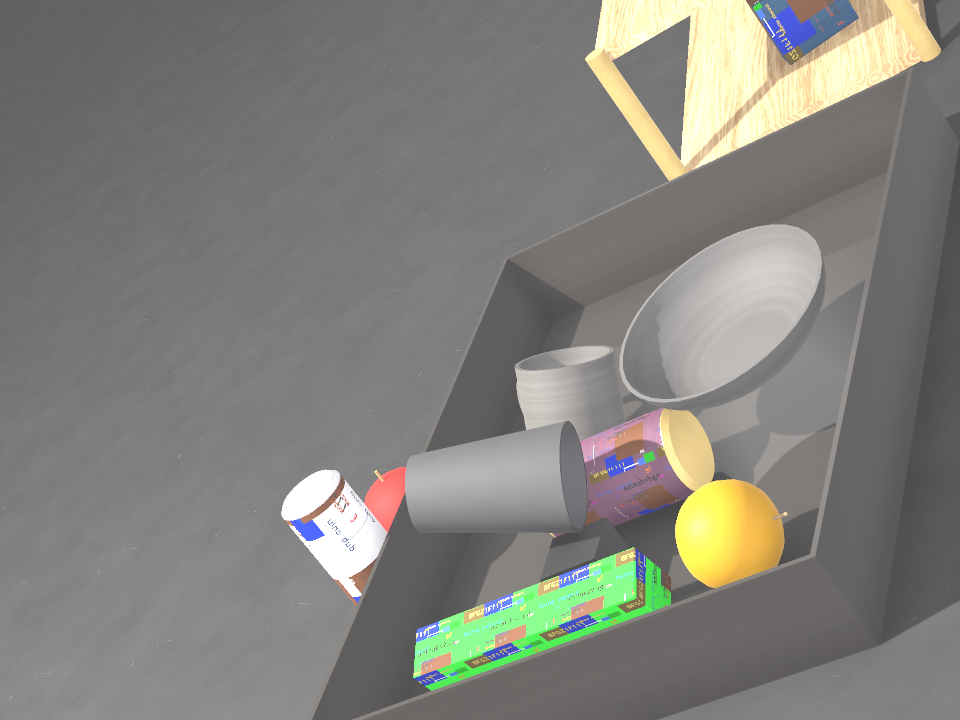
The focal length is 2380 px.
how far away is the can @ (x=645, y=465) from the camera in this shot about 5.4ft
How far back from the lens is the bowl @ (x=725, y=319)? about 5.7ft
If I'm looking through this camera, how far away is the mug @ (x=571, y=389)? about 5.7ft
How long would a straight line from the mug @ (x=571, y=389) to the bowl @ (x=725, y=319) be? about 0.4ft
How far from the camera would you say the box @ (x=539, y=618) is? about 5.2ft
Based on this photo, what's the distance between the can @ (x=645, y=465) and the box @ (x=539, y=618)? about 0.5ft
